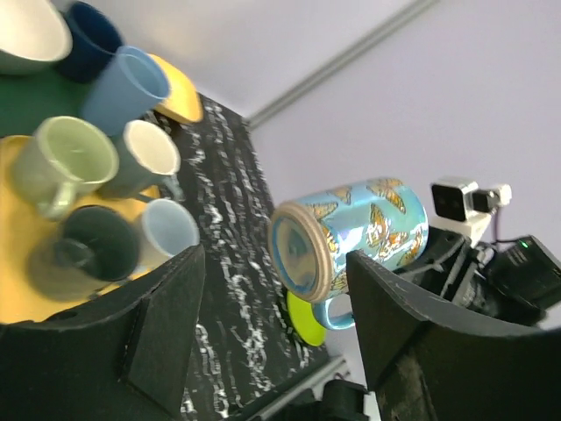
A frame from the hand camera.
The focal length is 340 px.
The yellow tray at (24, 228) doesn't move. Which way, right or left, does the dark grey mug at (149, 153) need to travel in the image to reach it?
Left
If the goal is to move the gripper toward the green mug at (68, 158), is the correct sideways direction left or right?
Left
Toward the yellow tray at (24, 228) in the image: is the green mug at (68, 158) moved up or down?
Down
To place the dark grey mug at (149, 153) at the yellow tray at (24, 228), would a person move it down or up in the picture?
Down
